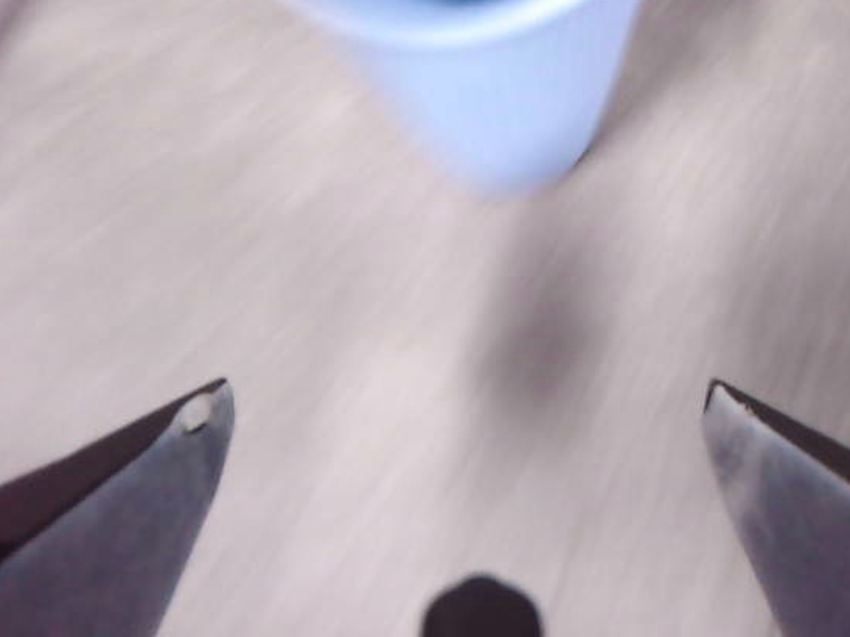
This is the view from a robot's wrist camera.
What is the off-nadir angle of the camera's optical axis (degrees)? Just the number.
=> 15
